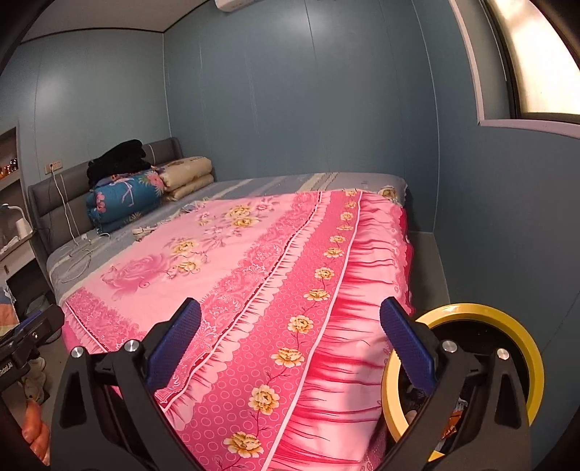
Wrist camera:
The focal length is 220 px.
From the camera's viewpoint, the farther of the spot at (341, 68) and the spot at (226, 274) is the spot at (341, 68).
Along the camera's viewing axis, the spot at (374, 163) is 154.2 cm out.
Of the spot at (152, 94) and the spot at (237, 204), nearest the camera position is the spot at (237, 204).
